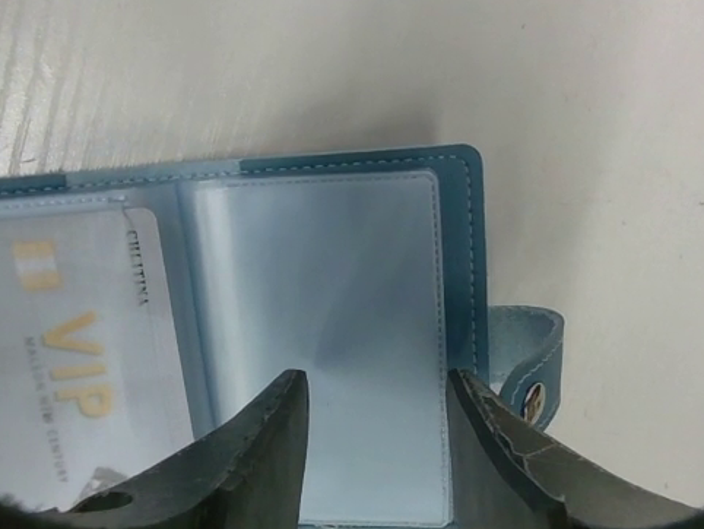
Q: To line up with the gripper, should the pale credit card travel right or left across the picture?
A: Right.
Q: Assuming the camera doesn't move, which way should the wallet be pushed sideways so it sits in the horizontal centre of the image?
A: Right.
